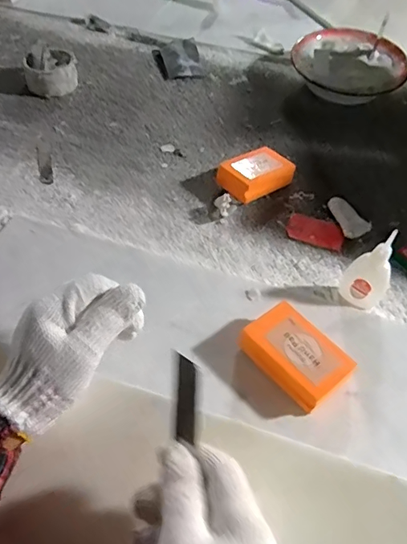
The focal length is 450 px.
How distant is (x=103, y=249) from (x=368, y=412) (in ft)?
1.06

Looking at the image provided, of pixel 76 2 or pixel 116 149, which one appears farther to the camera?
pixel 76 2

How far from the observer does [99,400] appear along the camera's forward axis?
13.76 inches

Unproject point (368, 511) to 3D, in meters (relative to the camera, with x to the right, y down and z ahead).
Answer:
(0.117, 0.171, 0.325)

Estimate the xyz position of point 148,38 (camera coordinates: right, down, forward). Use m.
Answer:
(-0.108, -0.446, 0.883)

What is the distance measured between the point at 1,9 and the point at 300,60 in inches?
25.29

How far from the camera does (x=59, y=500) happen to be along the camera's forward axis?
0.33 metres

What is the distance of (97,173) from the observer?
629 mm

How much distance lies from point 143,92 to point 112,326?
1.830 feet

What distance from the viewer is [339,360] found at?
1.371 ft

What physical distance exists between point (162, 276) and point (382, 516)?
0.30 metres

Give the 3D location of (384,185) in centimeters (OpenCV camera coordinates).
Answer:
(25.1, -12.0, 65.4)

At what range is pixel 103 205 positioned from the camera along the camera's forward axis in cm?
58.5

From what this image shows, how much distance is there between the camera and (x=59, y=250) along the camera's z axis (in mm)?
513

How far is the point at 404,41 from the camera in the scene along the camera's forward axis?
92.4 cm

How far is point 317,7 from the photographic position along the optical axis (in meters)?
1.22

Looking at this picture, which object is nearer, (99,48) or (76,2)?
(99,48)

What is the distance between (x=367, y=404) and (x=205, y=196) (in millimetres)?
326

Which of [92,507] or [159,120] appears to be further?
[159,120]

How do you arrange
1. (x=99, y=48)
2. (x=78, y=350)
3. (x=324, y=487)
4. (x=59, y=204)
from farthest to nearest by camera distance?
(x=99, y=48) > (x=59, y=204) > (x=324, y=487) > (x=78, y=350)

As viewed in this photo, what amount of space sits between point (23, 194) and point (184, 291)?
270mm

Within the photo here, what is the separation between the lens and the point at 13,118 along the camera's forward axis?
709 mm

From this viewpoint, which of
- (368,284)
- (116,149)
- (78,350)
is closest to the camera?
(78,350)
